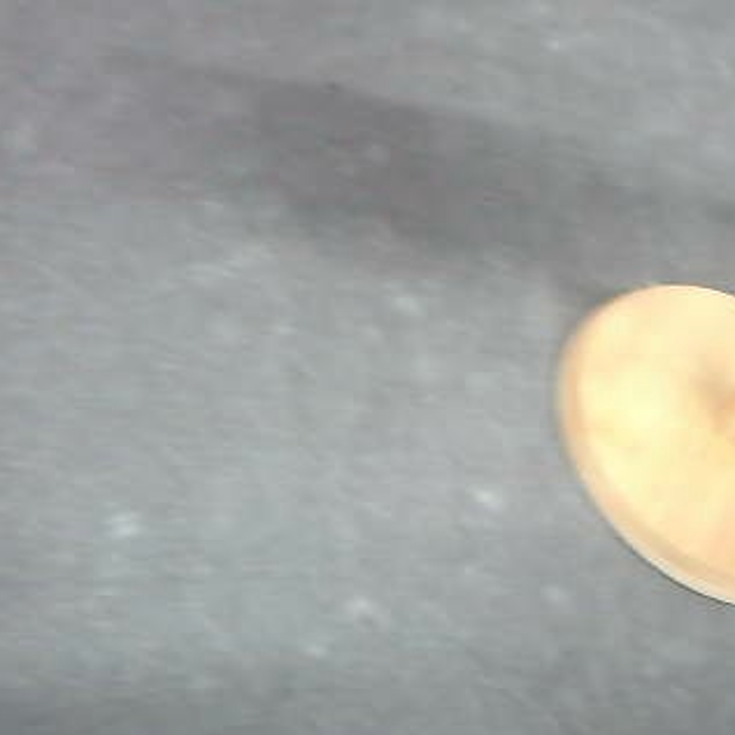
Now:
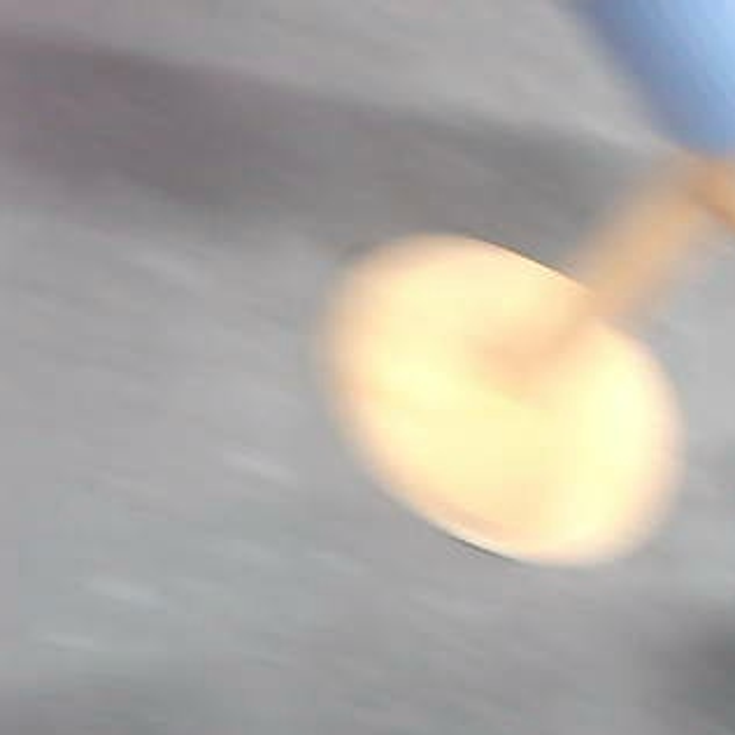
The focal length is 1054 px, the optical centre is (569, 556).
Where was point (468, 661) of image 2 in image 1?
[675, 699]
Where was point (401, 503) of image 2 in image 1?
[620, 540]
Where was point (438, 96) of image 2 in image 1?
[677, 150]
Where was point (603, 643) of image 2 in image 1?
out of view
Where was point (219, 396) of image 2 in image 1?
[462, 430]
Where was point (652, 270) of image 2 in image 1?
out of view
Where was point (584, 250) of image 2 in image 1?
out of view
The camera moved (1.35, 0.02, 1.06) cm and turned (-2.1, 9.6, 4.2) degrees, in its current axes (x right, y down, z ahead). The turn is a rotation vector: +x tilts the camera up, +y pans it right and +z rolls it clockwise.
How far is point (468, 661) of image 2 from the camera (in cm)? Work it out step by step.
Match in image 1: (675, 699)
Lens distortion: small
Without the rotation = (675, 699) rotated by (2.1, -9.6, -4.2) degrees = (507, 658)
Disparity in x = 507 − 468 = 39 px
Pixels from centre = 507 − 569 = -62 px
Depth = (focal length × move right − pixels from centre × move ahead) / disparity = (1054 × 1.35 − (-62) × 1.06) / 39 = (1422.9 − (-65.72)) / 39 = 1488.62 / 39 = 38.2 cm
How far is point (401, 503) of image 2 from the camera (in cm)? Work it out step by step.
Match in image 1: (620, 540)
Lens distortion: small
Without the rotation = (620, 540) rotated by (2.1, -9.6, -4.2) degrees = (440, 504)
Disparity in x = 440 − 401 = 39 px
Pixels from centre = 440 − 569 = -129 px
Depth = (focal length × move right − pixels from centre × move ahead) / disparity = (1054 × 1.35 − (-129) × 1.06) / 39 = (1422.9 − (-136.74)) / 39 = 1559.64 / 39 = 40.0 cm
